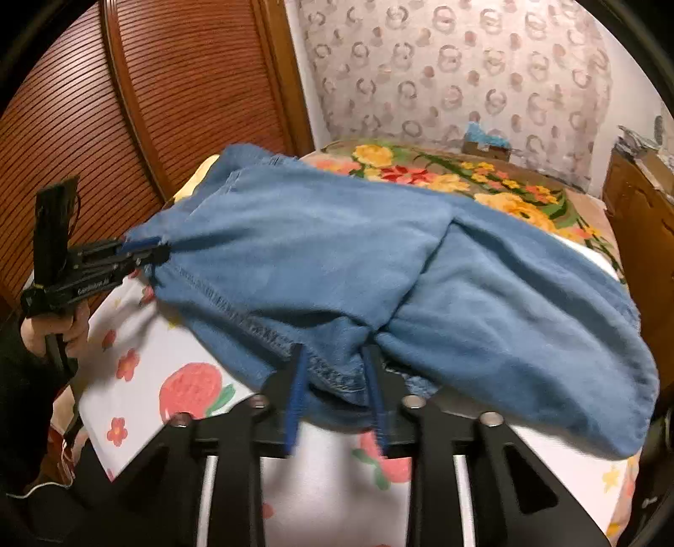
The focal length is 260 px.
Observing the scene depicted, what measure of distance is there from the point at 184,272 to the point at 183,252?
0.034 meters

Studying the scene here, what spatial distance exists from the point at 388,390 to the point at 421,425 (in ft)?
0.069

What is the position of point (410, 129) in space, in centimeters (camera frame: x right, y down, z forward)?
(54.1, -112.7, 159.1)

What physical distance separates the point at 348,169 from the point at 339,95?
4.004 feet

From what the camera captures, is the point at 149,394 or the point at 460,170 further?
the point at 460,170

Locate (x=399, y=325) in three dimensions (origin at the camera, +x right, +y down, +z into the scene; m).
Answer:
(0.040, 0.023, 0.159)

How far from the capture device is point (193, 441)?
0.061 meters

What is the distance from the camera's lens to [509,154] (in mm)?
1188

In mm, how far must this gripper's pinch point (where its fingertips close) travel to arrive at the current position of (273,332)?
61

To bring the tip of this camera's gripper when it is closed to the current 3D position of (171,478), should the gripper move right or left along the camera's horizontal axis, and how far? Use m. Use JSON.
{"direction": "left", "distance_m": 0.043}

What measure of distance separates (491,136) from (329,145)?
1081 millimetres

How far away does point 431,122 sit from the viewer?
1.471 meters

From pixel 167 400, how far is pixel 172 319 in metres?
0.114

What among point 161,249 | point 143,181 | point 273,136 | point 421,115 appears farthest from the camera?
point 421,115

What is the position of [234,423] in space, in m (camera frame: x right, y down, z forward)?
(-0.030, 0.041, 0.067)

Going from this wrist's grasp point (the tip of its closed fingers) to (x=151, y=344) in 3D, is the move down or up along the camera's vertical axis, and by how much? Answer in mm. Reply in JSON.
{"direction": "down", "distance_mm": 38}

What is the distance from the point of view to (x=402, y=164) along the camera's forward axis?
966mm

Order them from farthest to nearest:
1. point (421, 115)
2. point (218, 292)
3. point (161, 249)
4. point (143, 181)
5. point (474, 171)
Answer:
point (421, 115)
point (474, 171)
point (143, 181)
point (161, 249)
point (218, 292)

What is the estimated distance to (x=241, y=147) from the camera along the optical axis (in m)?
0.340

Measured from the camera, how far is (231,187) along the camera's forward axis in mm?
278

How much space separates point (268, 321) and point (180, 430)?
0.118 meters

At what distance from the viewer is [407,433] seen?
0.213ft

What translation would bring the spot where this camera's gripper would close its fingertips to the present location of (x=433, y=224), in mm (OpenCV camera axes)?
(74, -84, 57)

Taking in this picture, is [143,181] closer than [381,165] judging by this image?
Yes

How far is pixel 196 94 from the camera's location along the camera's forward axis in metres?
0.660

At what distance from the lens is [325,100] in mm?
1723
